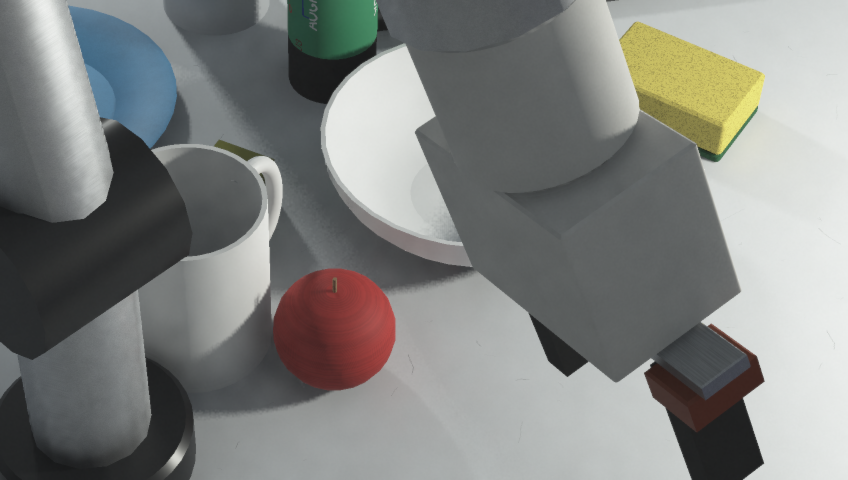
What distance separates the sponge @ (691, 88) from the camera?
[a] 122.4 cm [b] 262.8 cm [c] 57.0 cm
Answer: a
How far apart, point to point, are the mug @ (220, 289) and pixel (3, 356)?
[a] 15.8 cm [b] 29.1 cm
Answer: a
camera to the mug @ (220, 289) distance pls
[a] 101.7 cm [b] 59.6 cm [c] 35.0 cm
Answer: a
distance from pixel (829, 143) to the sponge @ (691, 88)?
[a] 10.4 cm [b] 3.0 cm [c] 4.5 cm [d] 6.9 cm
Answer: a
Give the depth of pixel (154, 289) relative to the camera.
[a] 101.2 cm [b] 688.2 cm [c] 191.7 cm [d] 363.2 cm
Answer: a
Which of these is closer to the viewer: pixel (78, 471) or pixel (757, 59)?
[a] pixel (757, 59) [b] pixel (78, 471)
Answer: b
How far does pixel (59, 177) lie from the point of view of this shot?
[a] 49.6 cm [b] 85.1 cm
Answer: b
